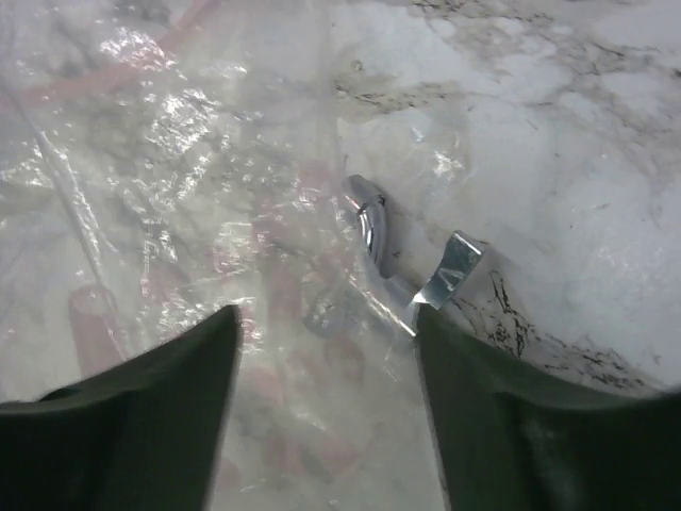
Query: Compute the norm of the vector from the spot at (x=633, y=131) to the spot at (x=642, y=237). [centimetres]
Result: 4.5cm
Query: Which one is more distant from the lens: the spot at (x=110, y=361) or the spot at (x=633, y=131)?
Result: The spot at (x=110, y=361)
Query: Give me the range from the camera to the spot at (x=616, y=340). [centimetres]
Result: 18.0cm
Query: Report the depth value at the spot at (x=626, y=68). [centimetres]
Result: 17.2cm
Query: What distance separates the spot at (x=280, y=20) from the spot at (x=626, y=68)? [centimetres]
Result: 17.8cm
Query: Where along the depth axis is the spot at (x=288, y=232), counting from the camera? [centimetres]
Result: 24.6cm
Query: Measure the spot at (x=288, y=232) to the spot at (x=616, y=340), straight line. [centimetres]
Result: 17.2cm
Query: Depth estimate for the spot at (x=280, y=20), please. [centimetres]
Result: 23.9cm
